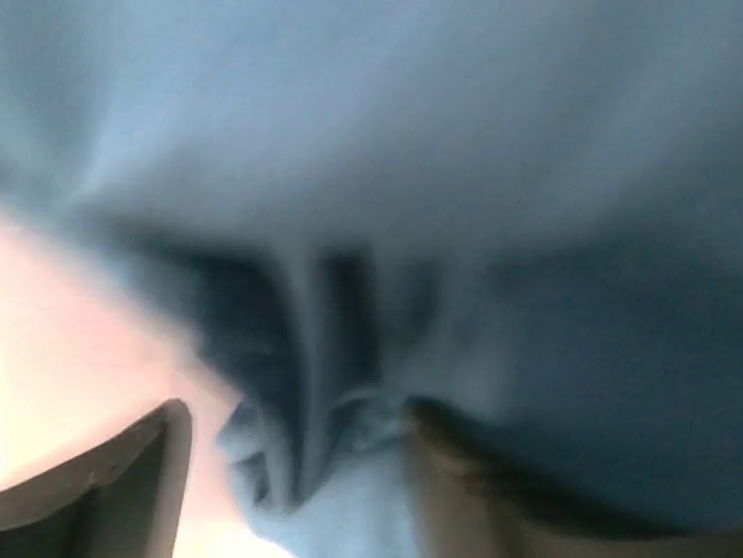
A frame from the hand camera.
how much do we shift the wrist sideways to center the fingers on the cloth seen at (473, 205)
Answer: 3.8cm to the right
how far forward must the claw go to be level with the cloth
Answer: 1.8cm
